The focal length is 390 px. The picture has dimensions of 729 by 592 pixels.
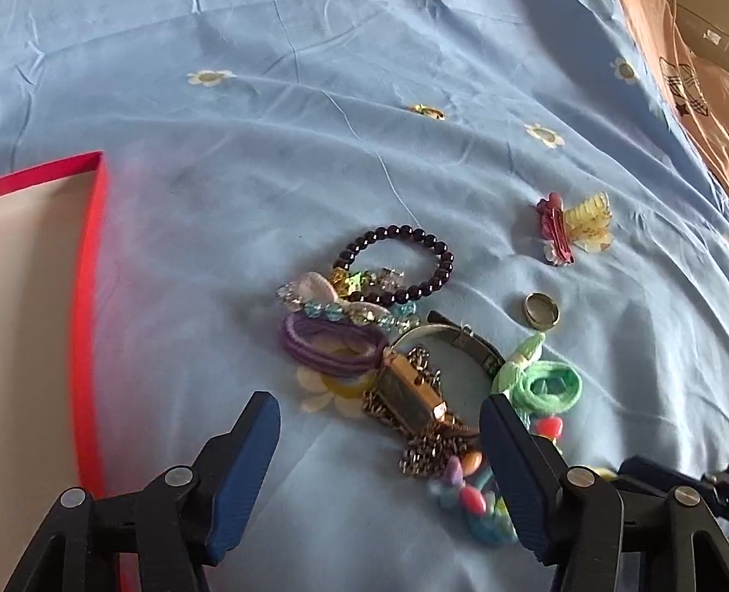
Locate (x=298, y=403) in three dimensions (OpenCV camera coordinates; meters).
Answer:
(-0.028, 0.045, 0.160)

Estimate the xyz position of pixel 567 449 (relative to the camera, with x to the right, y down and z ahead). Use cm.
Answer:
(9.2, 7.0, 15.0)

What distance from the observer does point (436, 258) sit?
22.4cm

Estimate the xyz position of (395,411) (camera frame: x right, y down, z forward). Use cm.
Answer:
(1.3, 4.8, 16.0)

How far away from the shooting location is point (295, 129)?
0.263 meters

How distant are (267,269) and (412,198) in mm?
105

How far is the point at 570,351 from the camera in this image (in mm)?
190

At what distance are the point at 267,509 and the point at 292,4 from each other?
0.473m

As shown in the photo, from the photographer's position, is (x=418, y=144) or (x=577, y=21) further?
(x=577, y=21)

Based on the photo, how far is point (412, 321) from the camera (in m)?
0.188

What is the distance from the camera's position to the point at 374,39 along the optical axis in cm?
37.9

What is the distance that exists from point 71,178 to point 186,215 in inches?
4.27

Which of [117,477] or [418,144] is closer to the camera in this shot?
[117,477]

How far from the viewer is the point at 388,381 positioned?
15.8 centimetres

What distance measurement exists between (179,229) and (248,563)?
17.8cm

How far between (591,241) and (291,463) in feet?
0.808

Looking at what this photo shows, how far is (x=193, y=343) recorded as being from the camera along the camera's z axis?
6.64 inches

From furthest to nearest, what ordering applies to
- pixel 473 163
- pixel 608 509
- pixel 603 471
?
pixel 473 163
pixel 603 471
pixel 608 509

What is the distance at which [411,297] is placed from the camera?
0.653 feet

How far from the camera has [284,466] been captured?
0.460ft

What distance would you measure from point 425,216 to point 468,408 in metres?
0.124

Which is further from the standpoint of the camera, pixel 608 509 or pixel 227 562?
pixel 227 562

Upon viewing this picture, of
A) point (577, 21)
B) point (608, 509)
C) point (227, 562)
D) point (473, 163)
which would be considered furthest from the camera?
point (577, 21)
